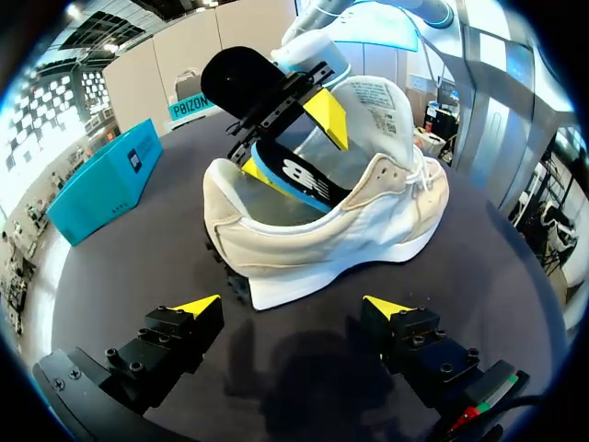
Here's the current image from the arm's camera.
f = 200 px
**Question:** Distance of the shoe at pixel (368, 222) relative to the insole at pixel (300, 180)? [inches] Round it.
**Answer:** 2 in.

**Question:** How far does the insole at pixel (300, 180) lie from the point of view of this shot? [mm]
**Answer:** 121 mm.

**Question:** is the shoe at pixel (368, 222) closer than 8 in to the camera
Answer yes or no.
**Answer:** Yes.

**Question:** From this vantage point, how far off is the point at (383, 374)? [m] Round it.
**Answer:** 0.11 m.

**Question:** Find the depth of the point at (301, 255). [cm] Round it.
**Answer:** 12 cm.

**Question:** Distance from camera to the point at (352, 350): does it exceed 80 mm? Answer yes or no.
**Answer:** Yes.

